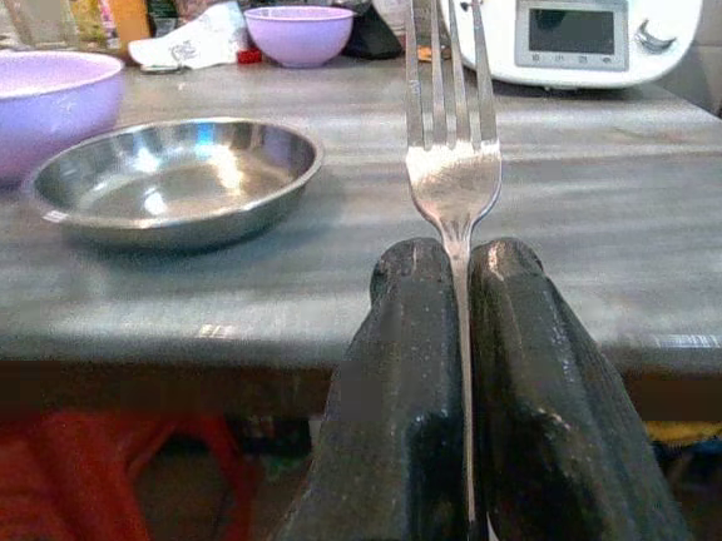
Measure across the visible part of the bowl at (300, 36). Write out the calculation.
True size ≈ 12.4 cm
Edge pixels: (251, 36), (349, 36)
Size in the image = 349 - 251 = 98 px
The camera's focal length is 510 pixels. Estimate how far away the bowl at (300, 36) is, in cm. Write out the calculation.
Depth = focal length · true size / size in the image = 510 · 12.4 / 98 = 64.5 cm
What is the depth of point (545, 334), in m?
0.066
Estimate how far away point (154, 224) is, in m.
0.239
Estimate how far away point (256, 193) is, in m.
0.312
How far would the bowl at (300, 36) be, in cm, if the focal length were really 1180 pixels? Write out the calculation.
Depth = focal length · true size / size in the image = 1180 · 12.4 / 98 = 149.3 cm
